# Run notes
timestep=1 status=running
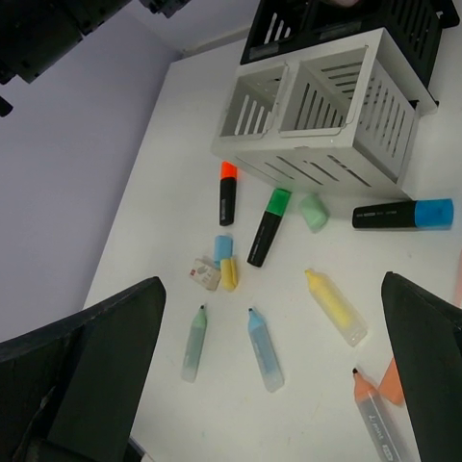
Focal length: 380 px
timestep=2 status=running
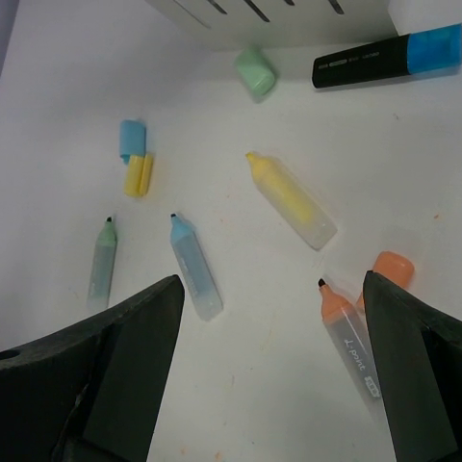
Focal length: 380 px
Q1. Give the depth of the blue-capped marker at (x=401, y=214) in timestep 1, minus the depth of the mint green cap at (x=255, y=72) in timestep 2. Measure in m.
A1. 0.068 m

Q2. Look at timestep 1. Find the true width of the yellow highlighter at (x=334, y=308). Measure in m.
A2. 0.028 m

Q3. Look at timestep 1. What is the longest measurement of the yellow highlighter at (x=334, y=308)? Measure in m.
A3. 0.099 m

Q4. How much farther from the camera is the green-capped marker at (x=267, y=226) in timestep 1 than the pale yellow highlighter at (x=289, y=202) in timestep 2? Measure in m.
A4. 0.214 m

